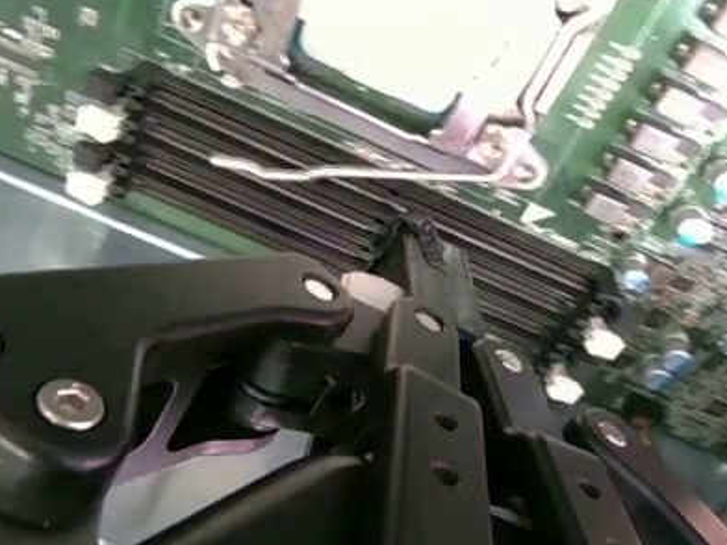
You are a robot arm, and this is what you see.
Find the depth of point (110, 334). It's 0.085 meters away.
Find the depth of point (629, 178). It's 0.188 meters away.
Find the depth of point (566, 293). It's 0.213 meters away.
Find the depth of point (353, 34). It's 0.177 meters away.
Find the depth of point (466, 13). It's 0.171 meters away.
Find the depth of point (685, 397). It's 0.233 meters away.
